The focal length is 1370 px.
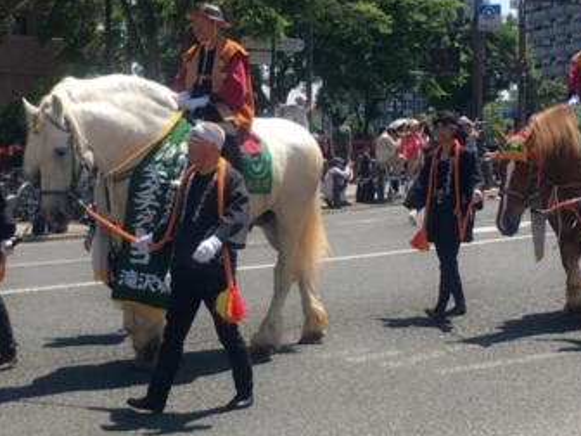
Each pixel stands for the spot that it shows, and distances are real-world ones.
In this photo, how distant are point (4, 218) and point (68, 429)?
213cm

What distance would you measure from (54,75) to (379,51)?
45.6 ft

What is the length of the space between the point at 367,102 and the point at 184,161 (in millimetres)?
53280

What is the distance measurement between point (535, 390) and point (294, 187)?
8.40 feet

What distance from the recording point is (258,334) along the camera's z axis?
1048cm

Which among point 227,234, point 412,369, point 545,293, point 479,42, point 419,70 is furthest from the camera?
point 419,70

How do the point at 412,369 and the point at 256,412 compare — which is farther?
the point at 412,369

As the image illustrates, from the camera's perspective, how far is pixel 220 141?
8283 millimetres

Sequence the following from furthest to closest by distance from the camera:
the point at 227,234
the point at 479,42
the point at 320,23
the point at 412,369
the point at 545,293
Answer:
1. the point at 320,23
2. the point at 479,42
3. the point at 545,293
4. the point at 412,369
5. the point at 227,234

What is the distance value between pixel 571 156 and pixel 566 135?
0.21m

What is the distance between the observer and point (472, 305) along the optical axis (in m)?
13.3

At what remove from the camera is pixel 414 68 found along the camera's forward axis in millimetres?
56610

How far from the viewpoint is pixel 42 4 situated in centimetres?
4023

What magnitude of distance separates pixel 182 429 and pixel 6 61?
4280cm

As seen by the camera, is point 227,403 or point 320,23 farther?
point 320,23

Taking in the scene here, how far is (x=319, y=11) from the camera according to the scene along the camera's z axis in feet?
110

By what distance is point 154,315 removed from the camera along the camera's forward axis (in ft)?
29.8

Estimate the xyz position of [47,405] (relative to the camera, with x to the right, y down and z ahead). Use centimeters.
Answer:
(-151, 117, 854)

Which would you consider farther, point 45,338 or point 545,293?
point 545,293

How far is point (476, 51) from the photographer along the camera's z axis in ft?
100

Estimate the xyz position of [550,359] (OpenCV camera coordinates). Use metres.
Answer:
(1.98, 1.07, 10.56)

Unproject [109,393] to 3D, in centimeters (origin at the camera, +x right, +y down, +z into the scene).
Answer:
(-118, 115, 895)

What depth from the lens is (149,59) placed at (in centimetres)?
3252
